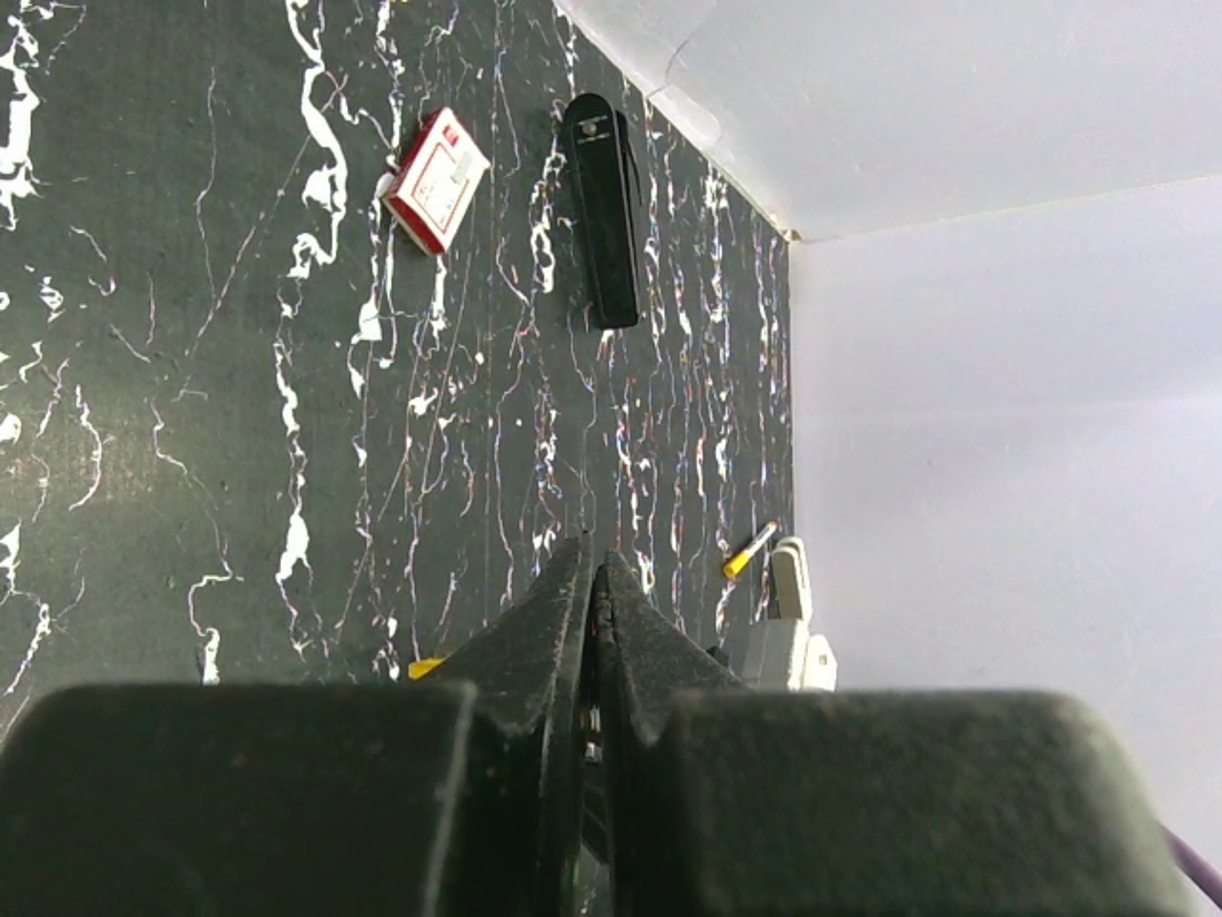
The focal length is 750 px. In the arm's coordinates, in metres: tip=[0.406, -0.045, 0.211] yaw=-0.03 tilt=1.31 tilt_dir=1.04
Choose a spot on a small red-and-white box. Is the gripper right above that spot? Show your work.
Small red-and-white box: at (430, 191)
Spot straight below the gripper: (86, 558)
Gap right in the picture ≈ 0.133 m
Gap up in the picture ≈ 0.183 m
Picture right, in the arm's axes = (cos(yaw), sin(yaw)) = (cos(-0.03), sin(-0.03)) = (1.000, -0.030)
Picture up, in the arm's axes = (-sin(yaw), cos(yaw)) = (0.030, 1.000)
Move = gap right × picture right + gap up × picture up = 0.133 × (1.000, -0.030) + 0.183 × (0.030, 1.000) = (0.138, 0.179) m
Target = tip + move = (0.406, -0.045) + (0.138, 0.179) = (0.544, 0.134) m
Length of the move = √(0.138² + 0.179²) = 0.226 m
Lined up (within 0.02 m)? 0.226 ≥ 0.02, so no
